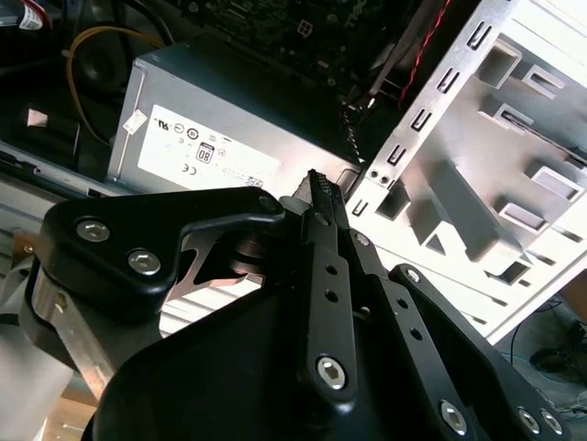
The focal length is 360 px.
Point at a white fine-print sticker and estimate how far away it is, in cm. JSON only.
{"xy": [184, 152], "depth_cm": 21.5}
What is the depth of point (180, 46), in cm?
24.2
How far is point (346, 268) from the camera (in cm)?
10.0
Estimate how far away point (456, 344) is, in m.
0.10
